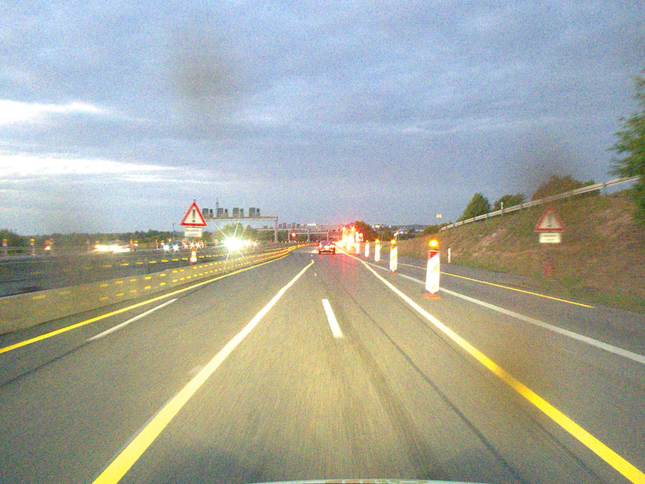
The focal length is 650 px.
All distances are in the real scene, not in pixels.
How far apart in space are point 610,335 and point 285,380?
244 inches

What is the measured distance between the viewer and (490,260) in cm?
4219

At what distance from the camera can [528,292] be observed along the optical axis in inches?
756

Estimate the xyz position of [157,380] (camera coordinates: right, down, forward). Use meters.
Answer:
(-1.74, 1.40, 6.97)

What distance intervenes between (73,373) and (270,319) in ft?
17.5

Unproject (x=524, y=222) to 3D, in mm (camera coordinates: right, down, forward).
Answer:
(13724, -1238, 43788)

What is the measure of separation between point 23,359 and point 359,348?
432 cm

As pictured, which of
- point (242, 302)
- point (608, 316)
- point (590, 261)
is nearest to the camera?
point (608, 316)

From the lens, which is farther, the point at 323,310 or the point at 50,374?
the point at 323,310

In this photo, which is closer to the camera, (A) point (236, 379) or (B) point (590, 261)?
(A) point (236, 379)

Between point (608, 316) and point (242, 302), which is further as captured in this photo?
point (242, 302)

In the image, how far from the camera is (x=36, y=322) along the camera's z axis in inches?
440

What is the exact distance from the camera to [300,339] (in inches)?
387

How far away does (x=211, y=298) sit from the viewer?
1675 centimetres

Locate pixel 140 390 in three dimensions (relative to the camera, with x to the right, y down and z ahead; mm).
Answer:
(-1824, 1417, 6577)

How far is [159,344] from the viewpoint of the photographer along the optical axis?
31.2 ft

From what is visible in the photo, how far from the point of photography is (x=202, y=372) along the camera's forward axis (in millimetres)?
7471

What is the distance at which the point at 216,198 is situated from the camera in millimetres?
27577

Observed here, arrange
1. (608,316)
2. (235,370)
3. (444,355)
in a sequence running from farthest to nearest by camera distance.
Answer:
(608,316)
(444,355)
(235,370)

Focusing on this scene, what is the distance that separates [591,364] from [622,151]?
2005 cm

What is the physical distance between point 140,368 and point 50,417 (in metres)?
2.09

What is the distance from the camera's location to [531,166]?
25695mm

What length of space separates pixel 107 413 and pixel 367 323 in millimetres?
6681
